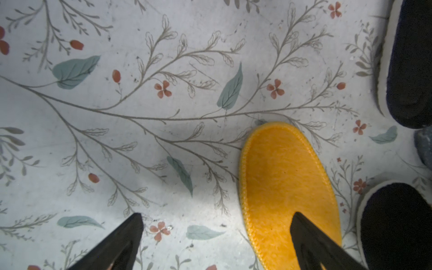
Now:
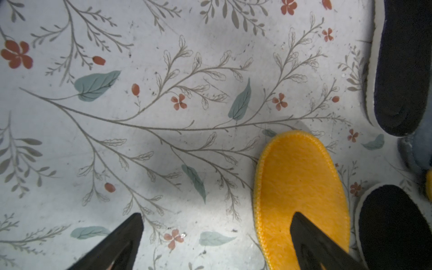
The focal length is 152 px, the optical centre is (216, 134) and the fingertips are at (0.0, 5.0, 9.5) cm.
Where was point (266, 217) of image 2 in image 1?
[255, 216]
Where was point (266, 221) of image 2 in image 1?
[256, 220]
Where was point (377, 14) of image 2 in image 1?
out of view
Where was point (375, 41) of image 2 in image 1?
[393, 15]
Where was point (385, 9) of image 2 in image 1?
out of view
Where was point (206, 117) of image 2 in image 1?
[193, 106]
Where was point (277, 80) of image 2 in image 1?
[272, 65]
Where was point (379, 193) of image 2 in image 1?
[386, 191]
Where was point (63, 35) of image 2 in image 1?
[38, 18]
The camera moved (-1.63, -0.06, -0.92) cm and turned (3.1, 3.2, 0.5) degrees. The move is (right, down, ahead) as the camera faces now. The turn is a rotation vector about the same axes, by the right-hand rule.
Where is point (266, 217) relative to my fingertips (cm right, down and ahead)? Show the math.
Match in image 1: (255, 216)
Lens distortion: small
Without the rotation = (255, 216) rotated by (-3.1, -3.2, -0.5) degrees = (248, 225)
Parallax in x = 248 - 266 = -18 px
Pixels from centre = 248 - 216 = 32 px
Depth = (focal length * move right - pixels from centre * move ahead) / parallax = (152 * (-1.63) - 32 * (-0.92)) / (-18) = (-247.76 - (-29.44)) / (-18) = -218.32 / (-18) = 12.1 cm
Right of the camera: about 4.1 cm
Down from the camera: about 6.1 cm
From the fingertips = (right, down, depth) - fingertips = (4.1, 6.1, 12.1) - (0.0, 5.0, 9.5) = (4.1, 1.1, 2.6) cm
Between the fingers? no
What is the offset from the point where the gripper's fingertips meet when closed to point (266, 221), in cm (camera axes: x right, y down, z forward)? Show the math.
Match in image 1: (256, 220)
Lens distortion: small
Without the rotation = (256, 220) rotated by (-3.1, -3.2, -0.5) degrees = (249, 230)
Parallax in x = 249 - 266 = -17 px
Pixels from centre = 249 - 216 = 33 px
Depth = (focal length * move right - pixels from centre * move ahead) / parallax = (152 * (-1.63) - 33 * (-0.92)) / (-17) = (-247.76 - (-30.36)) / (-17) = -217.4 / (-17) = 12.8 cm
Right of the camera: about 4.3 cm
Down from the camera: about 6.8 cm
From the fingertips = (right, down, depth) - fingertips = (4.3, 6.8, 12.8) - (0.0, 5.0, 9.5) = (4.3, 1.8, 3.3) cm
Between the fingers? no
